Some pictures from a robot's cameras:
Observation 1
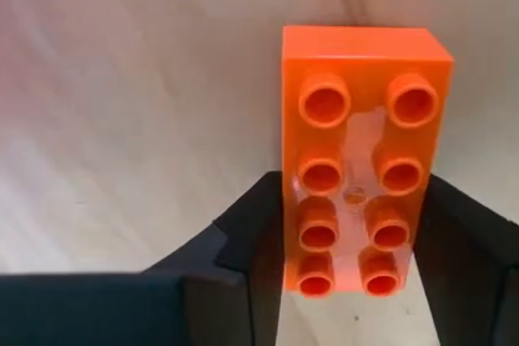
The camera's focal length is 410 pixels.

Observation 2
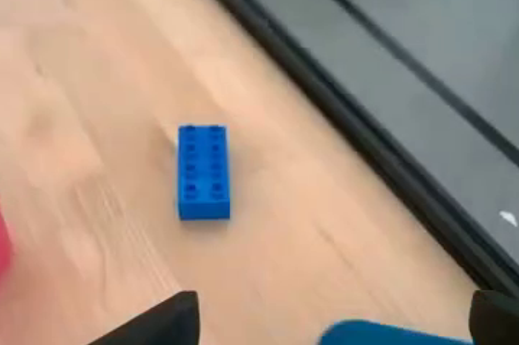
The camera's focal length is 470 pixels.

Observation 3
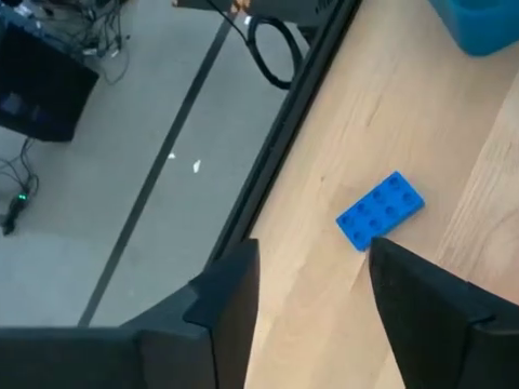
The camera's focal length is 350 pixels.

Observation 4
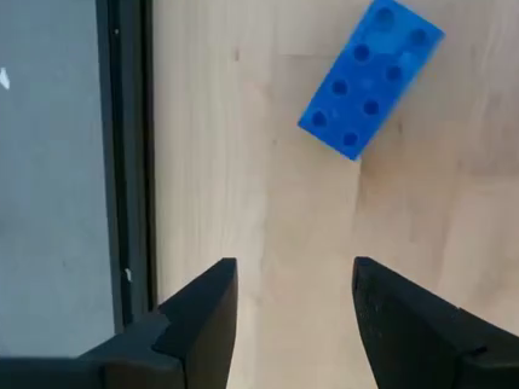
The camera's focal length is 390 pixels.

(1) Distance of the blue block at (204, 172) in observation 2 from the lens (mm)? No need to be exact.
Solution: 289 mm
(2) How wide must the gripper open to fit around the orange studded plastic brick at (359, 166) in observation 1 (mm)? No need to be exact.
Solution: 32 mm
